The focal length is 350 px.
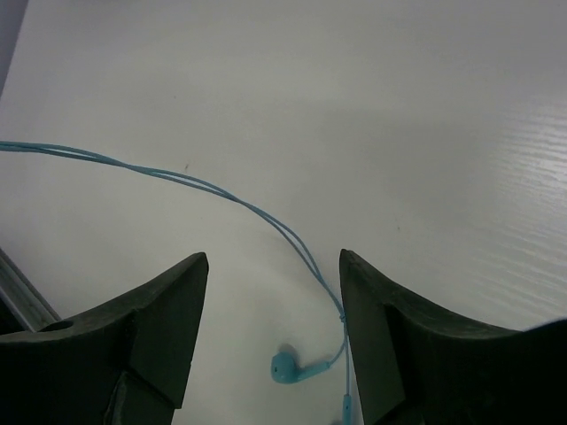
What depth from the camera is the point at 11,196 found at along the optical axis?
44.3 centimetres

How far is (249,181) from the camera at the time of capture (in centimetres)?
23.8

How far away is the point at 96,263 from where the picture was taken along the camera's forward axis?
0.324 m

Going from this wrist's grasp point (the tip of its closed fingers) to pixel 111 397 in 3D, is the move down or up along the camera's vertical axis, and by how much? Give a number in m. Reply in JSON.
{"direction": "down", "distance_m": 0.017}

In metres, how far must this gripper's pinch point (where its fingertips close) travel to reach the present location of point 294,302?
0.068

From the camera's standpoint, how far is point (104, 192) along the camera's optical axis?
33.0 cm

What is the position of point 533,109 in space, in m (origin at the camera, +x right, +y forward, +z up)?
(0.112, 0.155, 0.048)

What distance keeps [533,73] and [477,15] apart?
42 mm

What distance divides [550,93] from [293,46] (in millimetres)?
148

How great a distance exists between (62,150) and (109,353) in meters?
0.390

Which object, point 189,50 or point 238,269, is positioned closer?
point 238,269

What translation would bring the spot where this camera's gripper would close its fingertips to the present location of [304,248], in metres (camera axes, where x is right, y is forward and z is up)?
(0.017, 0.060, -0.001)

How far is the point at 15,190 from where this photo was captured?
0.438 m

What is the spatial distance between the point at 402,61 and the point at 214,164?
14.2 centimetres

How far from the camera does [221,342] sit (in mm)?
233

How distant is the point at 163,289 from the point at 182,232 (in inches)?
6.75

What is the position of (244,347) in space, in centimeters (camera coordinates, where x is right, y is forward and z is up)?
(-2.6, 22.3, -8.5)

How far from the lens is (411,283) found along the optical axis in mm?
174

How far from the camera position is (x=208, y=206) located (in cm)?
25.5

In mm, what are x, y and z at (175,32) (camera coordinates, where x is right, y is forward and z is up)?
(-95, 301, 159)

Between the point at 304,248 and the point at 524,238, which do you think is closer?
the point at 524,238

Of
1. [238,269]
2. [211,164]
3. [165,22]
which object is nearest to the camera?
[238,269]

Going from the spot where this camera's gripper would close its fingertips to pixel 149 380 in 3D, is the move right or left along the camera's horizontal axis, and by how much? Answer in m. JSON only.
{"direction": "left", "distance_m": 0.029}

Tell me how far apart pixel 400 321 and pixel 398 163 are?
12.5cm

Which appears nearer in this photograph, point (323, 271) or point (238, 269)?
point (323, 271)

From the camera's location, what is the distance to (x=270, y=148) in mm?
232

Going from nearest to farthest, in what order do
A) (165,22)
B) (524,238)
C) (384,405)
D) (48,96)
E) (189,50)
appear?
1. (384,405)
2. (524,238)
3. (189,50)
4. (165,22)
5. (48,96)
